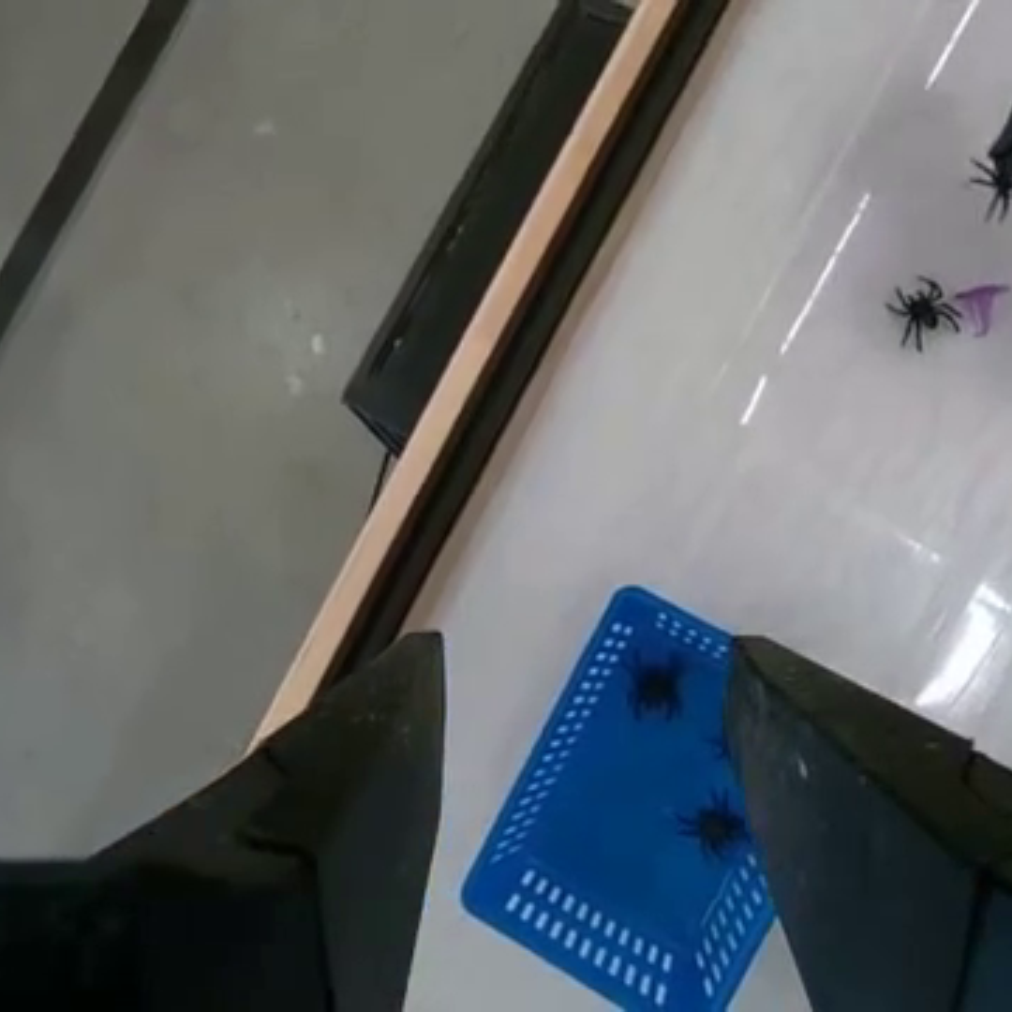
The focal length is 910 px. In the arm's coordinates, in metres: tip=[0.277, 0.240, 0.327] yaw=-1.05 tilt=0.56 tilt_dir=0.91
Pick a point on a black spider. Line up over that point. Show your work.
Black spider: pixel (926, 307)
Going straight down, the gripper lands at: (694, 668)
Gap right in the picture ≈ 0.111 m
Gap up in the picture ≈ 0.163 m
Picture right, in the arm's axes = (cos(yaw), sin(yaw)) = (cos(-1.05), sin(-1.05)) = (0.498, -0.867)
Picture up, in the arm's axes = (-sin(yaw), cos(yaw)) = (0.867, 0.498)
Move = gap right * picture right + gap up * picture up = 0.111 * (0.498, -0.867) + 0.163 * (0.867, 0.498) = (0.197, -0.015) m
New position = tip + move = (0.277, 0.240) + (0.197, -0.015) = (0.474, 0.225) m
Distance to move = sqrt(0.197^2 + (-0.015)^2) = 0.198 m
Lined up to begin with (within 0.02 m)? 0.198 >= 0.02, so no
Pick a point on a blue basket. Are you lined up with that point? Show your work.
Blue basket: pixel (639, 909)
Going straight down, the gripper lands at: (694, 668)
Gap right in the picture ≈ -0.029 m
Gap up in the picture ≈ -0.108 m
Picture right, in the arm's axes = (cos(yaw), sin(yaw)) = (cos(-1.05), sin(-1.05)) = (0.498, -0.867)
Picture up, in the arm's axes = (-sin(yaw), cos(yaw)) = (0.867, 0.498)
Move = gap right * picture right + gap up * picture up = -0.029 * (0.498, -0.867) + (-0.108) * (0.867, 0.498) = (-0.108, -0.029) m
New position = tip + move = (0.277, 0.240) + (-0.108, -0.029) = (0.169, 0.211) m
Distance to move = sqrt((-0.108)^2 + (-0.029)^2) = 0.112 m
Lined up (within 0.02 m)? 0.112 >= 0.02, so no
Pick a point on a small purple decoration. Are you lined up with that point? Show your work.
Small purple decoration: pixel (982, 296)
Going straight down, the gripper lands at: (694, 668)
Gap right in the picture ≈ 0.135 m
Gap up in the picture ≈ 0.168 m
Picture right, in the arm's axes = (cos(yaw), sin(yaw)) = (cos(-1.05), sin(-1.05)) = (0.498, -0.867)
Picture up, in the arm's axes = (-sin(yaw), cos(yaw)) = (0.867, 0.498)
Move = gap right * picture right + gap up * picture up = 0.135 * (0.498, -0.867) + 0.168 * (0.867, 0.498) = (0.213, -0.033) m
New position = tip + move = (0.277, 0.240) + (0.213, -0.033) = (0.490, 0.207) m
Distance to move = sqrt(0.213^2 + (-0.033)^2) = 0.216 m
Lined up (within 0.02 m)? 0.216 >= 0.02, so no
